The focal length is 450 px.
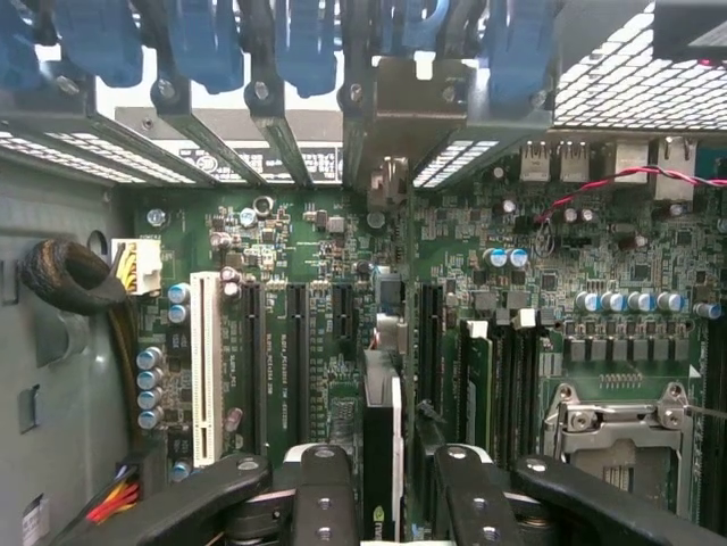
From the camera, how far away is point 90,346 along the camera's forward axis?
0.18m

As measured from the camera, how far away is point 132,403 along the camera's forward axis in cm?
20.3

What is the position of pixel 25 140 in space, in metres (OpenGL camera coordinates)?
(-0.089, 0.036, -0.116)

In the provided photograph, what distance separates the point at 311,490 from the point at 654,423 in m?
0.20

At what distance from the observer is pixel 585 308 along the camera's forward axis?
20.7cm

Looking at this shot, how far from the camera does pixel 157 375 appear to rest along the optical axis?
0.20 m

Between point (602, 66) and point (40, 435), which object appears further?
point (40, 435)

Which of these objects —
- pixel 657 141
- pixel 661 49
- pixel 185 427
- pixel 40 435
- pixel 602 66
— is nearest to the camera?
pixel 661 49

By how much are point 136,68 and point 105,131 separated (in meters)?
0.03

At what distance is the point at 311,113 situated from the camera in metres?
0.21

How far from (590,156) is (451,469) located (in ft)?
0.52

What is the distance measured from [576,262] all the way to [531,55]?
0.490ft

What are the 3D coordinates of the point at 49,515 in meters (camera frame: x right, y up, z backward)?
(-0.111, -0.084, -0.157)

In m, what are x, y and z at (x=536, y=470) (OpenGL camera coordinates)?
(0.039, -0.042, -0.098)

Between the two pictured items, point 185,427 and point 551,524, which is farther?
point 185,427

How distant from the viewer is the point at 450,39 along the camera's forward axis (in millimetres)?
92

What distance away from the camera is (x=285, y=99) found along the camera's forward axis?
0.10m

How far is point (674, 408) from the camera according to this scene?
0.21m

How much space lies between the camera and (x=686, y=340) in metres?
0.21

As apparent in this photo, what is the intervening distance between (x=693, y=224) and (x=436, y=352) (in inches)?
5.54

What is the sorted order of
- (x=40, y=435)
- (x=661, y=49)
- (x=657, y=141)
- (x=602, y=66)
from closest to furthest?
(x=661, y=49)
(x=602, y=66)
(x=40, y=435)
(x=657, y=141)

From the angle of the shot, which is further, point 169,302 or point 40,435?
point 169,302

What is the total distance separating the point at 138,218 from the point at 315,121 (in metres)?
0.09
